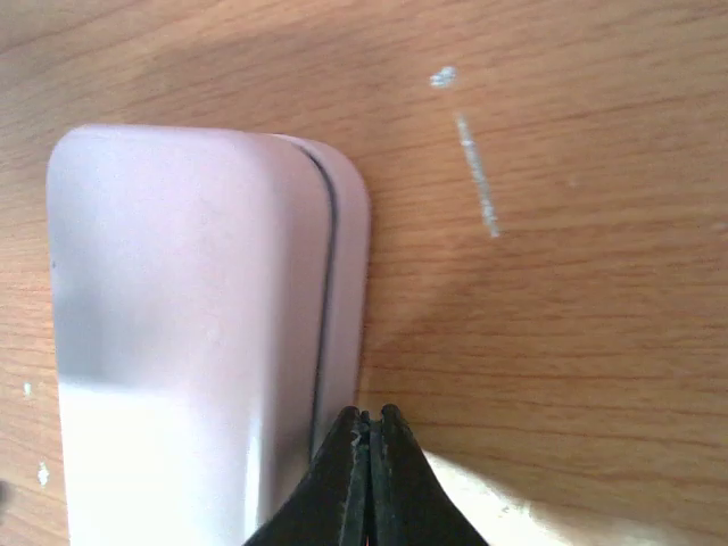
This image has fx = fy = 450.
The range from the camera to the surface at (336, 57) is 9.3 centimeters.
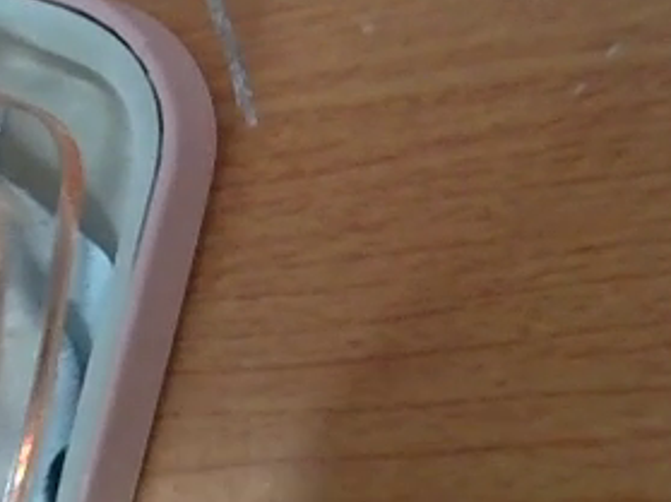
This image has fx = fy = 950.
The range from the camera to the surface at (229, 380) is 10.7 centimeters.
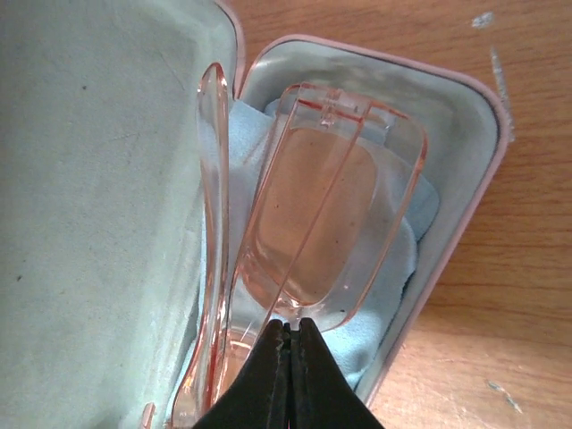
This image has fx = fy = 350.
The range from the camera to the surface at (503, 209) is 9.0 centimeters.
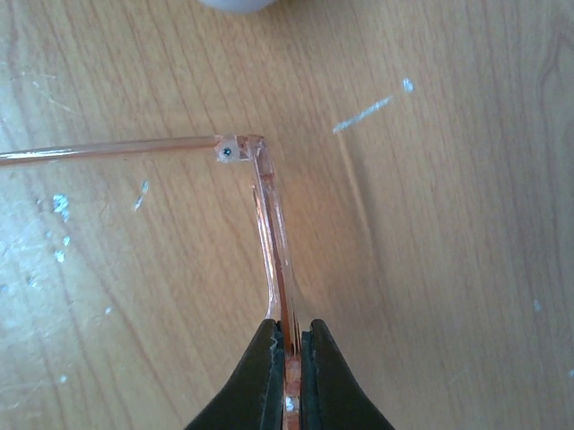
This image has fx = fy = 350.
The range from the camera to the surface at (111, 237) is 11.7 centimeters.
